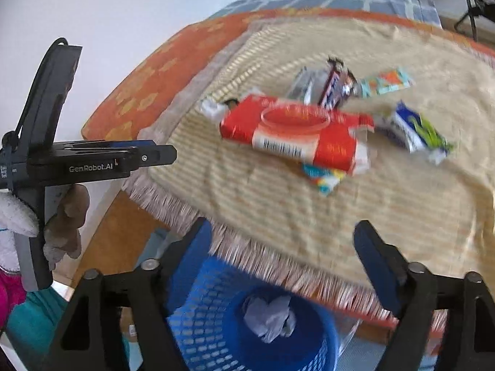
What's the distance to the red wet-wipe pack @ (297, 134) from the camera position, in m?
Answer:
about 0.212 metres
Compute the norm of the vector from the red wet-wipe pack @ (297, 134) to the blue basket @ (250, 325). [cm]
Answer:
about 39.5 centimetres
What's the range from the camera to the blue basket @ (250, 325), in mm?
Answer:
about 359 millimetres
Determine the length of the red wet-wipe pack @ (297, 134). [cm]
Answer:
about 15.2 centimetres
